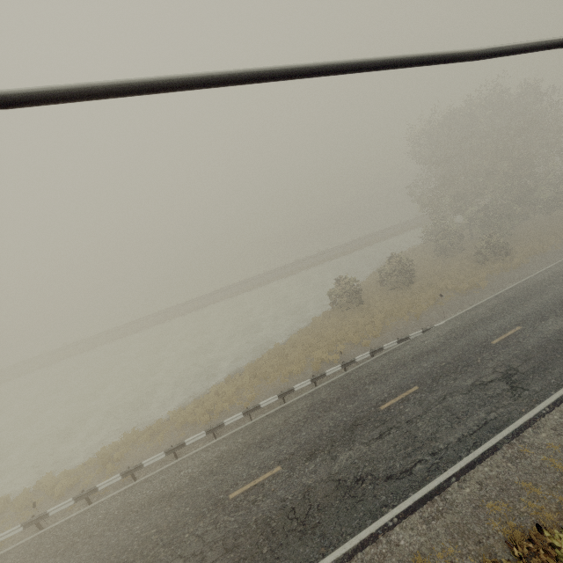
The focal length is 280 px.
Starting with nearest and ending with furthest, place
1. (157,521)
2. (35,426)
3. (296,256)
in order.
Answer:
(157,521), (35,426), (296,256)

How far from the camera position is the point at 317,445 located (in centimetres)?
1215

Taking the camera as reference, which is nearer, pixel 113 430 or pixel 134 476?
pixel 134 476

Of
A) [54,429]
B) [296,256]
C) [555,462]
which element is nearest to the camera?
[555,462]

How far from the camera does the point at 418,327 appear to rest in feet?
62.7

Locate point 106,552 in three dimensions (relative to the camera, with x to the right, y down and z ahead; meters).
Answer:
(-6.52, 10.04, 10.45)

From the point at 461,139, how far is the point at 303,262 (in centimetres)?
2635

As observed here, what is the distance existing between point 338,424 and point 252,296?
28.8 metres

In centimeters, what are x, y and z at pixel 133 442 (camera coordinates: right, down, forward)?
(-873, 951, 1658)

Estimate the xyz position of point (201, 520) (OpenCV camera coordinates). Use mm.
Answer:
(-3009, 8928, 10523)

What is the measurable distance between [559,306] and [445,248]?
14548mm

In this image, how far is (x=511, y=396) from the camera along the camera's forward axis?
38.4 feet

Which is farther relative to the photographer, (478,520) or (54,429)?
(54,429)

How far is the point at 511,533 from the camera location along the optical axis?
7.85m

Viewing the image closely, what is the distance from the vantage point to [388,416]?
1250 cm

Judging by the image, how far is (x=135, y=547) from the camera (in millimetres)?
10281

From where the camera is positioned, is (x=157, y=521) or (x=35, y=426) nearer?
(x=157, y=521)

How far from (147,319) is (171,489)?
109 ft

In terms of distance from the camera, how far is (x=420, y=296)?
904 inches

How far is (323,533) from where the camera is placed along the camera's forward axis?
9.02 metres

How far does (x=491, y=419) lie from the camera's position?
11.0 meters

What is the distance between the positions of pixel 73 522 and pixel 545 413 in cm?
1992
